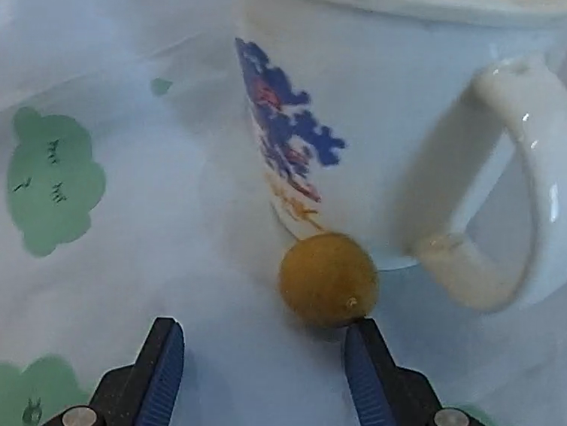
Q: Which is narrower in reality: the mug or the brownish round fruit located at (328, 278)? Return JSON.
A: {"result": "brownish round fruit"}
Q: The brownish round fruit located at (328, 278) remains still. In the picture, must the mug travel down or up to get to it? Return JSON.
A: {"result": "down"}
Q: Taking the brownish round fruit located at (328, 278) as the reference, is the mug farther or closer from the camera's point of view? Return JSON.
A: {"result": "closer"}
